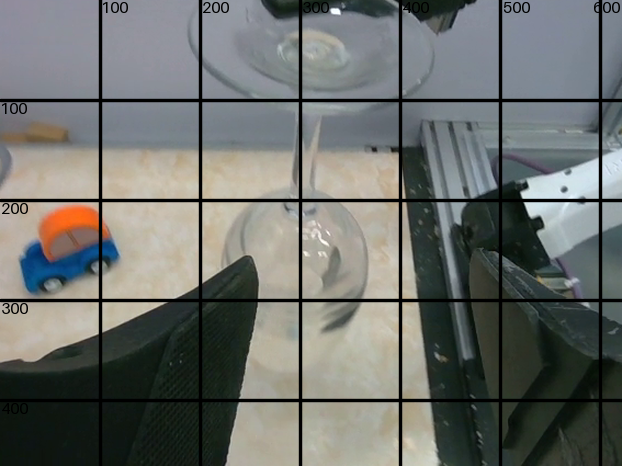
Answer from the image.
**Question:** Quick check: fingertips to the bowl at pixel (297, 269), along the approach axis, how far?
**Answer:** 1.9 centimeters

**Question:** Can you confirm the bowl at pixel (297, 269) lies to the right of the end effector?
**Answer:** No

